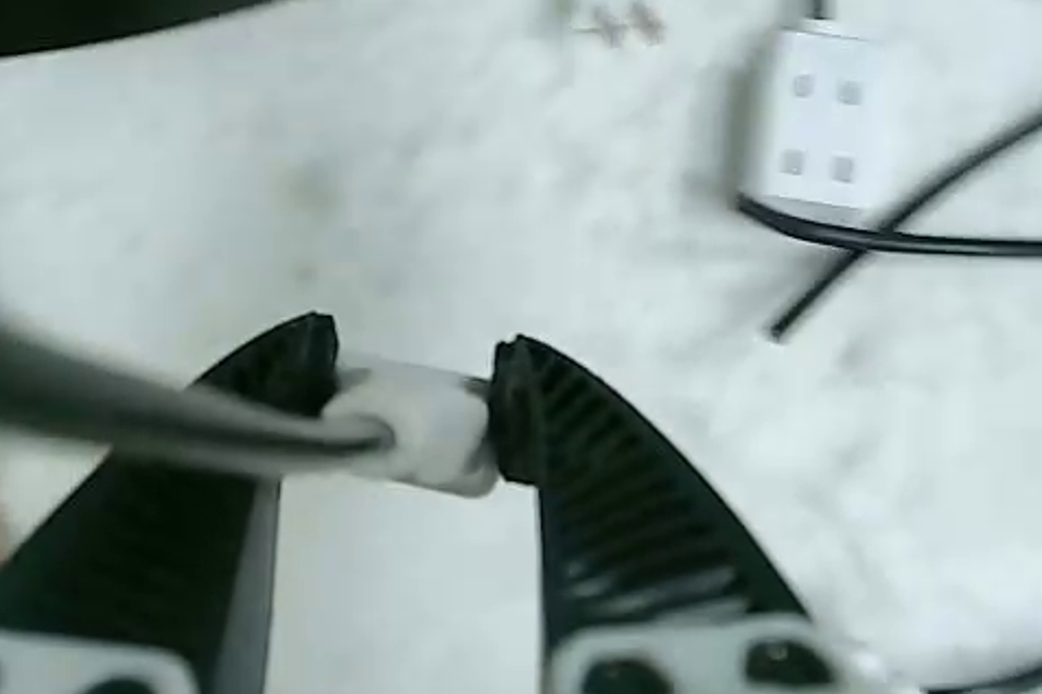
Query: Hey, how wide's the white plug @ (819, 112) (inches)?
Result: 1.3
